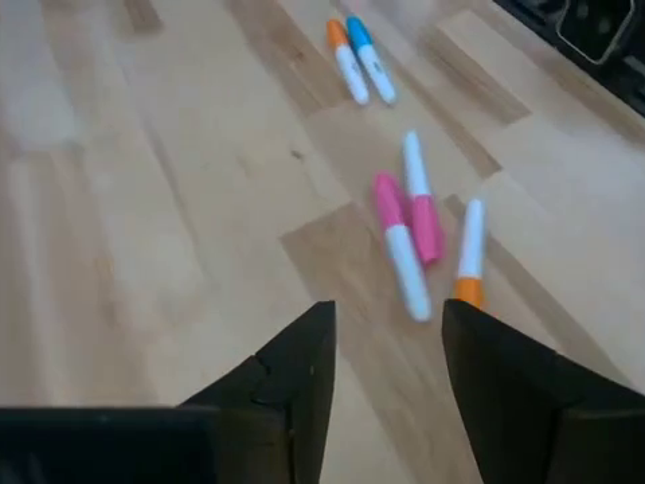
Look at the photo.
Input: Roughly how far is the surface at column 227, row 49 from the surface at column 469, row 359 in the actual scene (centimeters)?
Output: 31.6 cm
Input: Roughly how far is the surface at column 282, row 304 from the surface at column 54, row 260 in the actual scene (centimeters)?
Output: 13.7 cm
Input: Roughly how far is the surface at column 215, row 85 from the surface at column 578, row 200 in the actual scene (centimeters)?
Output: 24.9 cm
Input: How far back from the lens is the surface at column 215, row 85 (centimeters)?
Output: 31.5 cm
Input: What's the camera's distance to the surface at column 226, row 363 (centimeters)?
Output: 21.2 cm
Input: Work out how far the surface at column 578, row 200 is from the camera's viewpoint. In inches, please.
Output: 9.1 in
